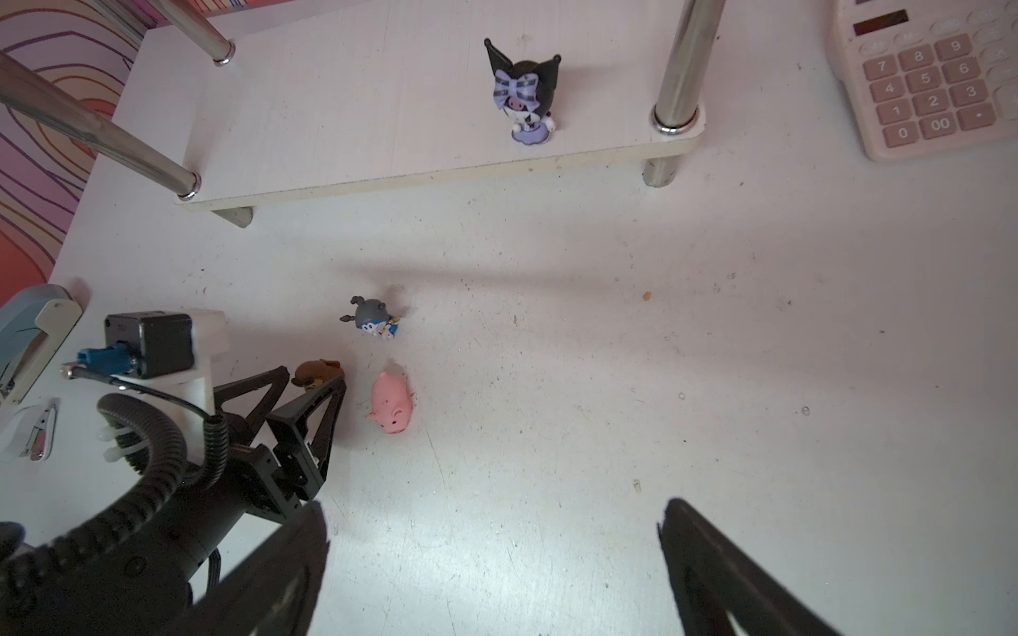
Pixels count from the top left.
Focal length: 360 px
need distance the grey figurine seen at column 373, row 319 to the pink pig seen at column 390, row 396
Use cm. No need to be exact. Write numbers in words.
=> Seven centimetres.
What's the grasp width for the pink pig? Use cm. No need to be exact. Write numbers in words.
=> Three centimetres.
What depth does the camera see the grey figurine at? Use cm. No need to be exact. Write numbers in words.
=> Thirty-two centimetres.
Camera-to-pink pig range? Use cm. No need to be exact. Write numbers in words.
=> Thirty-one centimetres.
